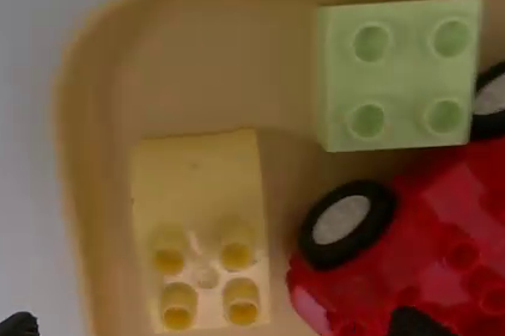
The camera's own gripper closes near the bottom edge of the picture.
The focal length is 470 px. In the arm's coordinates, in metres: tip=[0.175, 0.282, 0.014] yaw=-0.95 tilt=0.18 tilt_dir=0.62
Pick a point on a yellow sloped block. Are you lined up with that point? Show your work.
Yellow sloped block: at (202, 231)
Where the gripper would land: (214, 286)
Error right in the picture ≈ -0.003 m
Error up in the picture ≈ 0.013 m
Picture right, in the arm's axes = (cos(yaw), sin(yaw)) = (cos(-0.95), sin(-0.95)) = (0.582, -0.813)
Picture up, in the arm's axes = (-sin(yaw), cos(yaw)) = (0.813, 0.582)
Move = error right · picture right + error up · picture up = -0.003 · (0.582, -0.813) + 0.013 · (0.813, 0.582) = (0.009, 0.010) m
Target = tip + move = (0.175, 0.282) + (0.009, 0.010) = (0.184, 0.292) m
Distance to move = √(0.009² + 0.010²) = 0.013 m
Lined up (within 0.02 m)? 0.013 < 0.02, so yes
